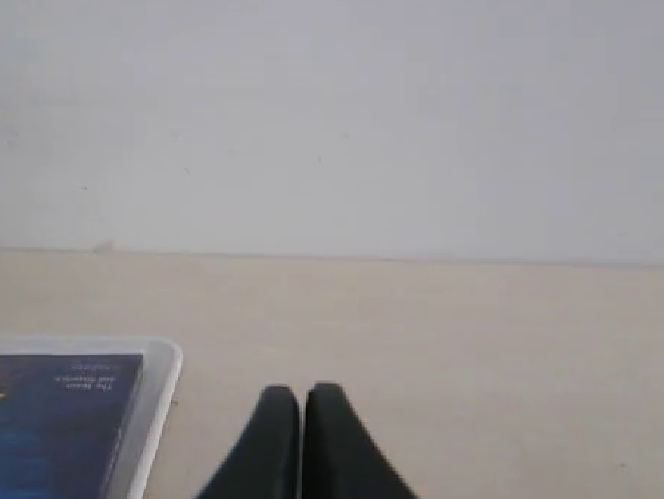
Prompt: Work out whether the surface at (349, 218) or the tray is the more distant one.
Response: the surface at (349, 218)

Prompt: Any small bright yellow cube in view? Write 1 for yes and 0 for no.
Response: 0

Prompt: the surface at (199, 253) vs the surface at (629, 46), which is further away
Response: the surface at (199, 253)

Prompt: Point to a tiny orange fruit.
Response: not in view

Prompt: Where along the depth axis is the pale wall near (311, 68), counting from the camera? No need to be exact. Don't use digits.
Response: twenty-five inches

